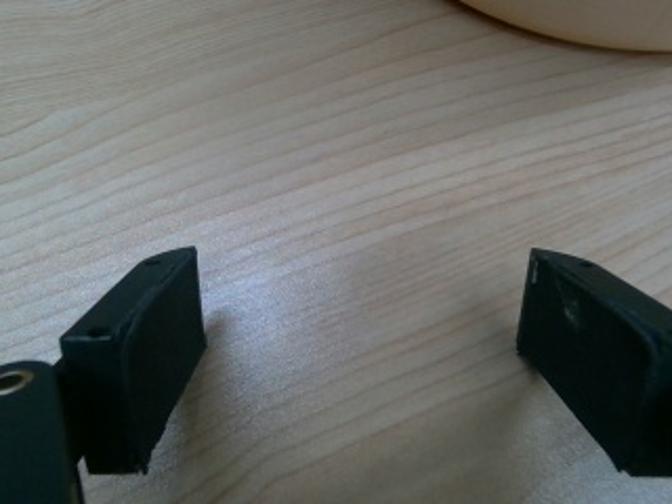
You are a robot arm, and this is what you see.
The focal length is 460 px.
The point at (51, 124) has a depth from the camera of 13.1 cm.
From the point at (51, 124) to the point at (584, 475) it is 16.4 cm.
The z-distance from the camera to the point at (492, 280) is 11.5 cm.
The point at (330, 120) sits 13.8 cm from the camera.
Measured from the camera, the point at (584, 475) is 9.5 cm away.
For the point at (664, 343) versus the point at (43, 154), the deeper object is the point at (43, 154).
Seen from the camera, the point at (213, 162) lies at a depth of 12.8 cm.
